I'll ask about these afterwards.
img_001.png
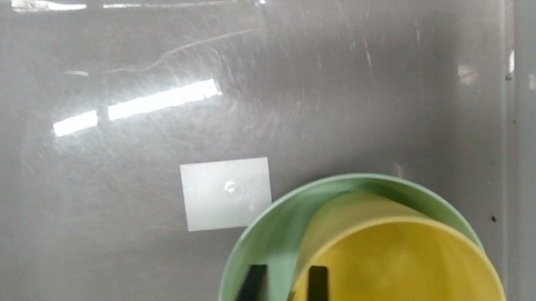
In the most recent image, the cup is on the right.
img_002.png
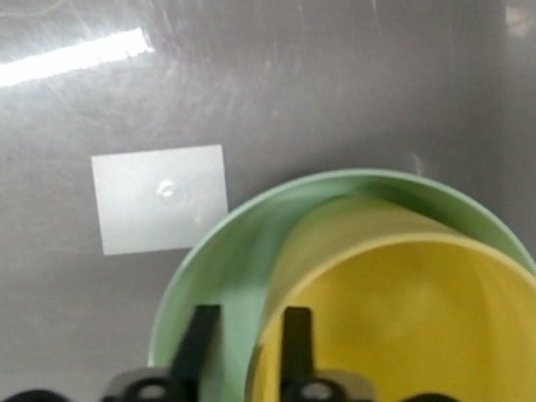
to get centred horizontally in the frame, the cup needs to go left.
